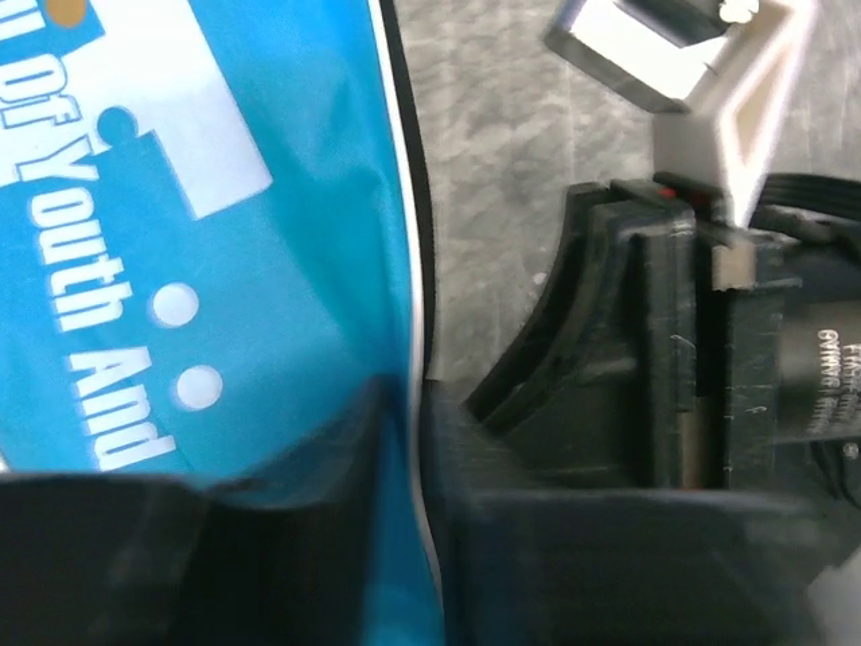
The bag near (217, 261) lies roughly 0.072m from the fingertips.
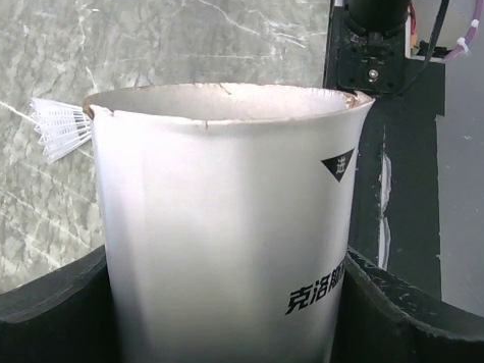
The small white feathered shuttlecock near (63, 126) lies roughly 0.342m from the fingertips.
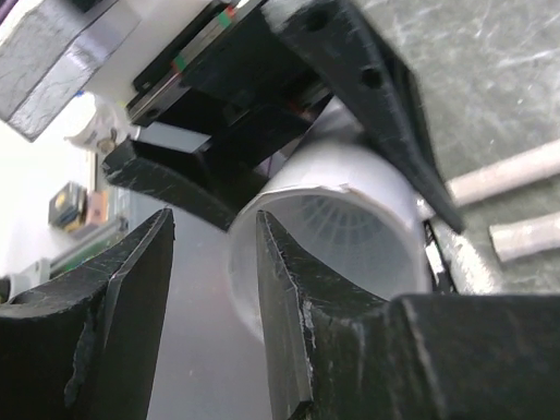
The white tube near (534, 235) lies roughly 0.313m from the fingertips.
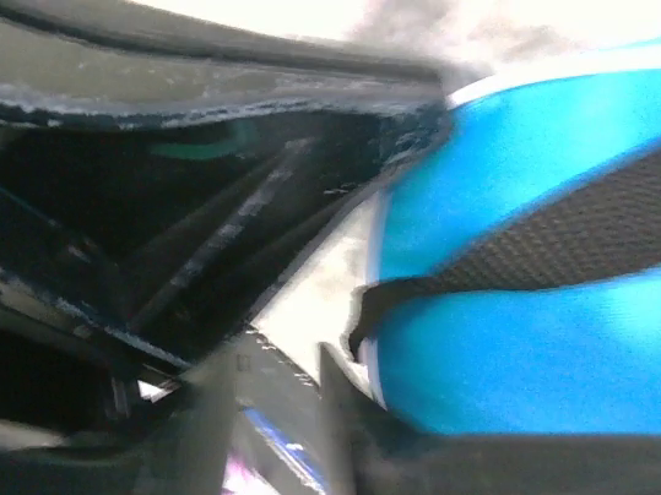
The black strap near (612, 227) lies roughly 0.094m from the fingertips.
